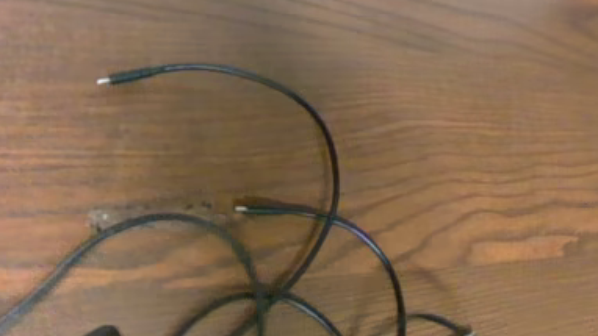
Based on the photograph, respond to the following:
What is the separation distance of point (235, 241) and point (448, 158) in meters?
0.192

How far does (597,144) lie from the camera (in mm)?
479

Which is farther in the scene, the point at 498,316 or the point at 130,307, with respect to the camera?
the point at 498,316

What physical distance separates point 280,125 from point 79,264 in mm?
161

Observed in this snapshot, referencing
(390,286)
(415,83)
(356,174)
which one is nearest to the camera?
(390,286)

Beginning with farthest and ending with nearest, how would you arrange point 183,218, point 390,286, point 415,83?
point 415,83 → point 390,286 → point 183,218

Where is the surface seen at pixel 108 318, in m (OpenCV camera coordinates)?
(-0.107, 0.086, 0.297)

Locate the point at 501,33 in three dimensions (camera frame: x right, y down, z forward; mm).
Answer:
(203, -135, 495)

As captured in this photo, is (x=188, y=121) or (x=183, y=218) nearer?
(x=183, y=218)

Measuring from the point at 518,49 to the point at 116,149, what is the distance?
0.385 m

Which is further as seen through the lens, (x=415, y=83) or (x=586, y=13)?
(x=586, y=13)

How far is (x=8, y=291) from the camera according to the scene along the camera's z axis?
28.9 centimetres

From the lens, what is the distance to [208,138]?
35.8cm

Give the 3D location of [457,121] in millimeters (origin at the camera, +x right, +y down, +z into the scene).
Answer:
(139, -41, 433)

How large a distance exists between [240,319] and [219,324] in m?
0.013

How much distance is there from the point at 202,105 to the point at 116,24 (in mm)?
81

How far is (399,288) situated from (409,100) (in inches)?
6.32

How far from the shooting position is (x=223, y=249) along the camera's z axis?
0.331 m

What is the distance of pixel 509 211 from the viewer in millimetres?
413

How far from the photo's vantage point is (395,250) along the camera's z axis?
1.205 feet

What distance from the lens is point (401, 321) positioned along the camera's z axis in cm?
34.6

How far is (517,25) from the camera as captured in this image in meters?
0.507

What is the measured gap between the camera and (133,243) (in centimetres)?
31.7
